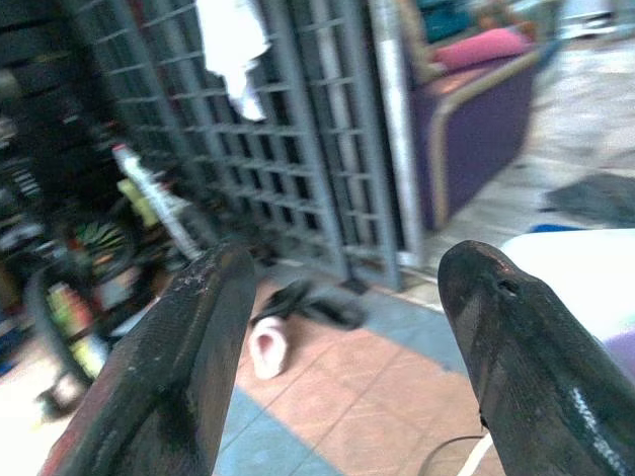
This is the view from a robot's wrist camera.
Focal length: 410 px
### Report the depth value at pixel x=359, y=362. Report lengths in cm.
106.2

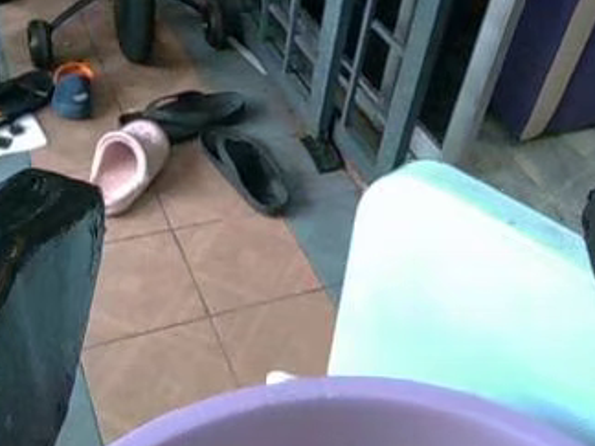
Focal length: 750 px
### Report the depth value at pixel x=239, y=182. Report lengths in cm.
115.5

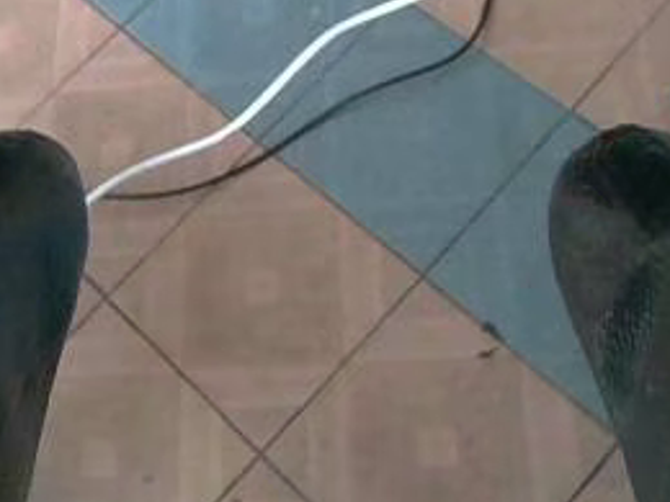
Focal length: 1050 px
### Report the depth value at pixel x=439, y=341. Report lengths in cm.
81.3

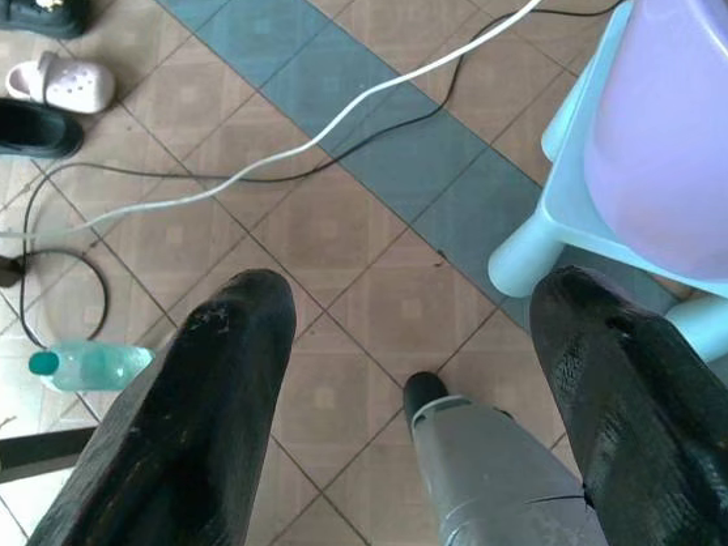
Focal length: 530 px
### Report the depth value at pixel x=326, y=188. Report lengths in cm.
84.2

